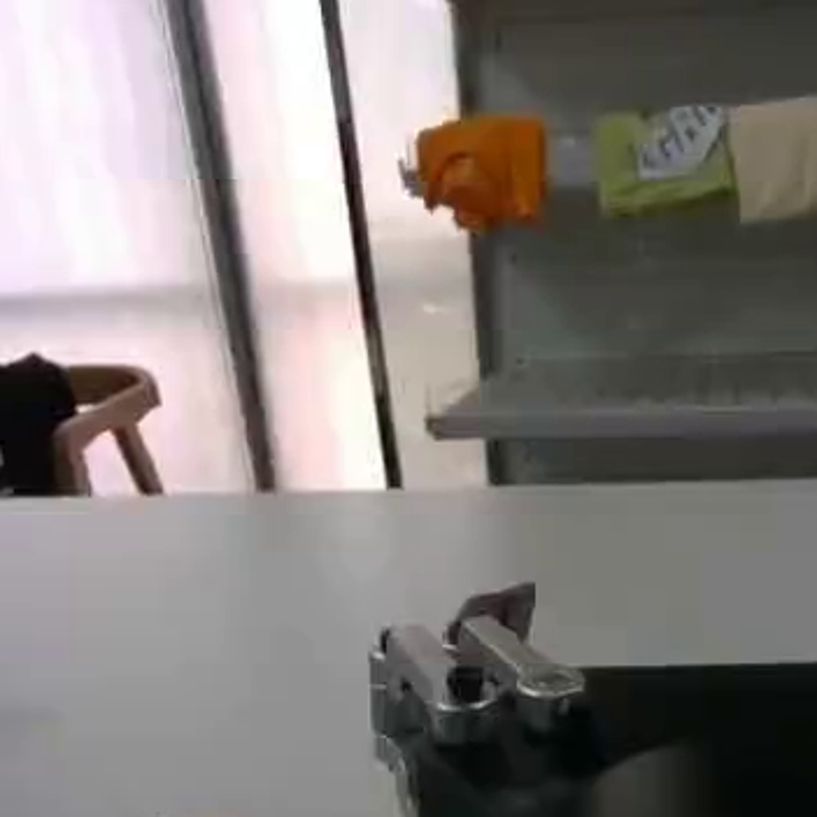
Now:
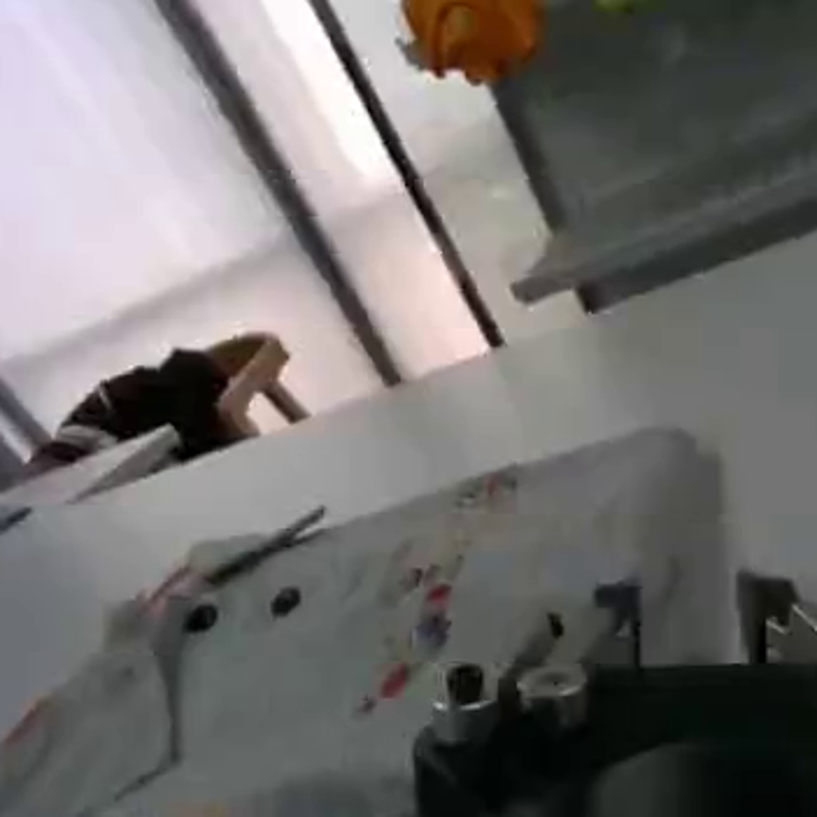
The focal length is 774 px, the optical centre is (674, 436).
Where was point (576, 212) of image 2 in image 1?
[511, 365]
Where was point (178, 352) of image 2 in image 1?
[33, 358]
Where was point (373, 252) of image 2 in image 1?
[296, 336]
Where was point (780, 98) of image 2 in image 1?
[730, 332]
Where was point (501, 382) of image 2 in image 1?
[396, 531]
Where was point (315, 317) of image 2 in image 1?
[204, 373]
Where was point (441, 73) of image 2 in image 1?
[432, 206]
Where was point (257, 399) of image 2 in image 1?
[104, 437]
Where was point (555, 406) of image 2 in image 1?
[449, 579]
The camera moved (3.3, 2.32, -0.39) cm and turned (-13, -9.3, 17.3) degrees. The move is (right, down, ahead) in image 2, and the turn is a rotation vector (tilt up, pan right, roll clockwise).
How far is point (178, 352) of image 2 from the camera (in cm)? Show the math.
In image 1: (33, 358)
Lens distortion: too large to triangulate
Depth by eye ~ 190.5 cm
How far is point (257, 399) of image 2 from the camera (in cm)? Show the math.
In image 1: (104, 437)
Lens distortion: too large to triangulate
Depth by eye ~ 208.3 cm
